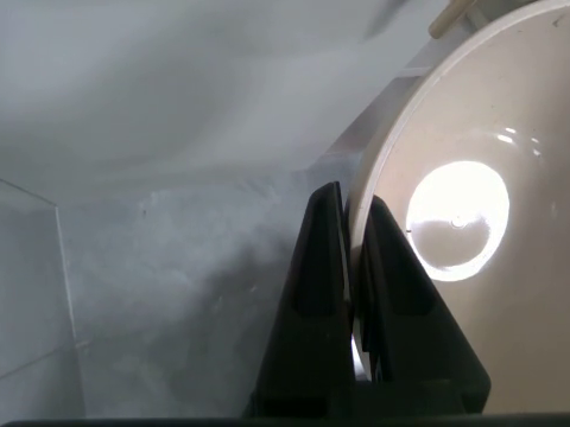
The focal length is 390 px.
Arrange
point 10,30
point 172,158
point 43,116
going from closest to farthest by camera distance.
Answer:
point 10,30 < point 43,116 < point 172,158

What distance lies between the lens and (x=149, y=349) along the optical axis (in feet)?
2.315

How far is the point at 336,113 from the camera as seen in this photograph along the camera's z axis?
45.7 cm

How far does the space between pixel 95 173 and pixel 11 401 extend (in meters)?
0.280

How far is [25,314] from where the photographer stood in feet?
1.744

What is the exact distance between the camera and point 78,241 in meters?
0.701

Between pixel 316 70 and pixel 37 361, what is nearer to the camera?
pixel 316 70

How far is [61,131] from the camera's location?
0.363m

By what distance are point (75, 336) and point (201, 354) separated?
8.31 inches

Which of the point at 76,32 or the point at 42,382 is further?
the point at 42,382

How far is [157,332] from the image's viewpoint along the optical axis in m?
0.712

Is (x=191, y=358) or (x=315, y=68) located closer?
(x=315, y=68)

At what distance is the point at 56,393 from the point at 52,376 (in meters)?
0.025

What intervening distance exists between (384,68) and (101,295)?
0.601 metres

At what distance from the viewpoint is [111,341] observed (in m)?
0.694

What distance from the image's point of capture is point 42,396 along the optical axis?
545 mm

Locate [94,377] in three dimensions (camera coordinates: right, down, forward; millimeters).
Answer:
(-323, 280, 682)

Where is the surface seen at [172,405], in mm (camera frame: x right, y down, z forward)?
(-200, 343, 706)

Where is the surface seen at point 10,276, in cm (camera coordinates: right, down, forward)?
(-33.8, 7.9, 50.5)

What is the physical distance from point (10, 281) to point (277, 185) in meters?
0.459

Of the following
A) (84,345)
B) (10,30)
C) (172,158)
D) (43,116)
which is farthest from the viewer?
(84,345)

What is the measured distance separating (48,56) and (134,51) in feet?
0.166

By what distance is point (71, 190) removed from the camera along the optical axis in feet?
1.798
